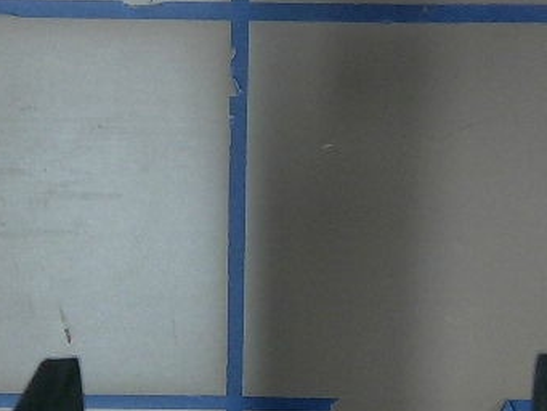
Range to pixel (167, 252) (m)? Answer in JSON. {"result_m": 0.44}
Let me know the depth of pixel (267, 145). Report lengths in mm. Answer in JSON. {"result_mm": 425}
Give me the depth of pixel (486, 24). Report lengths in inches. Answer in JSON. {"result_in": 16}
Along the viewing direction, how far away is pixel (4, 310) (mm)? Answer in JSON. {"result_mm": 447}
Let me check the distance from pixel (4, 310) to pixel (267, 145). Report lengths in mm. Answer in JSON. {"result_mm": 187}
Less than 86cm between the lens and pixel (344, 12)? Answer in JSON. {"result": true}
